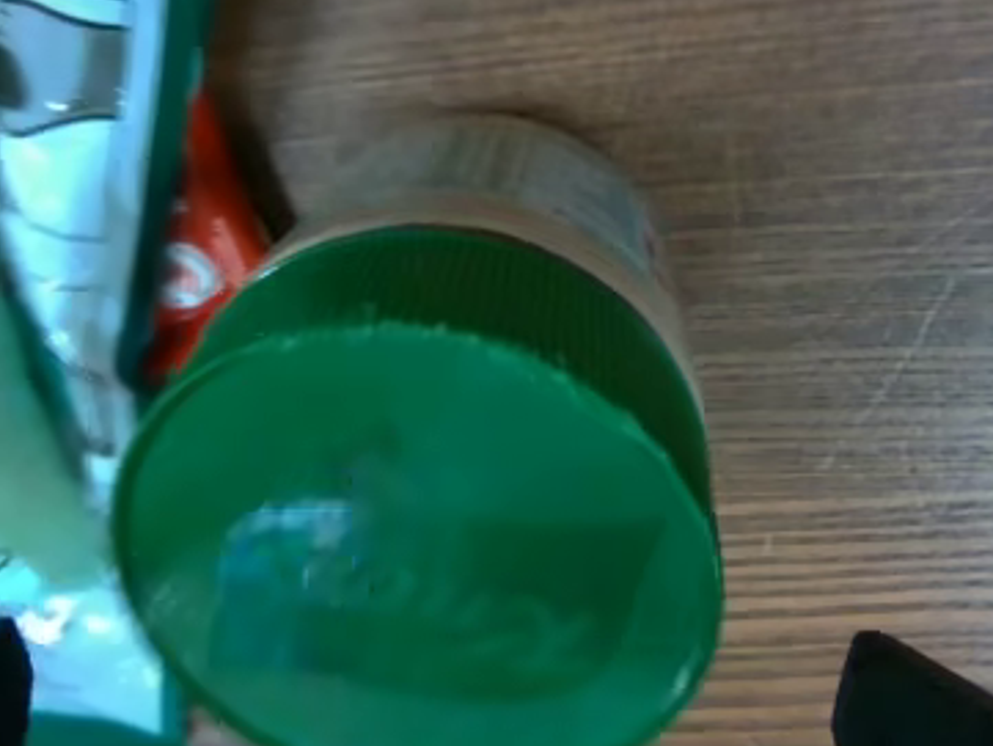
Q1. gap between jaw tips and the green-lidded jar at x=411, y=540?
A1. approx. 1.6 cm

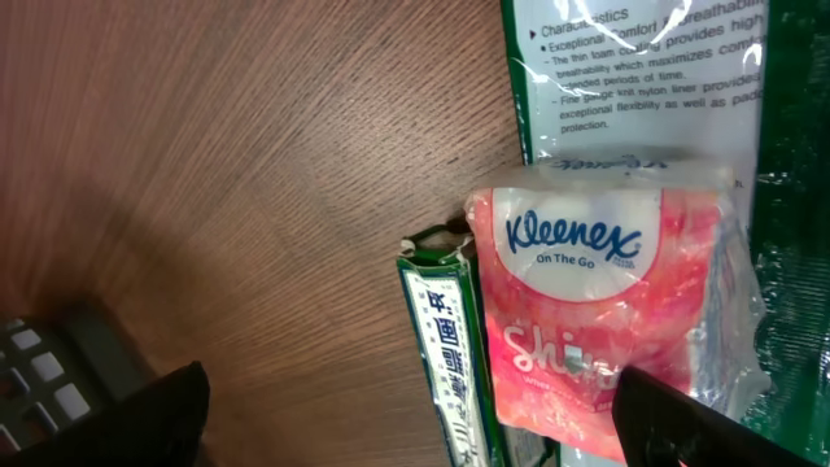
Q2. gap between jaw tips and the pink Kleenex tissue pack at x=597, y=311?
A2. approx. 4.5 cm

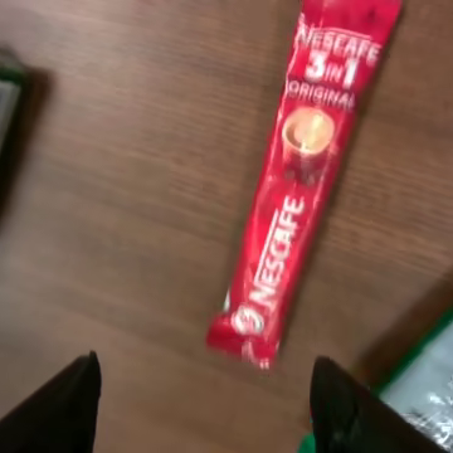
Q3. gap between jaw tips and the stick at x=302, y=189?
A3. approx. 9.0 cm

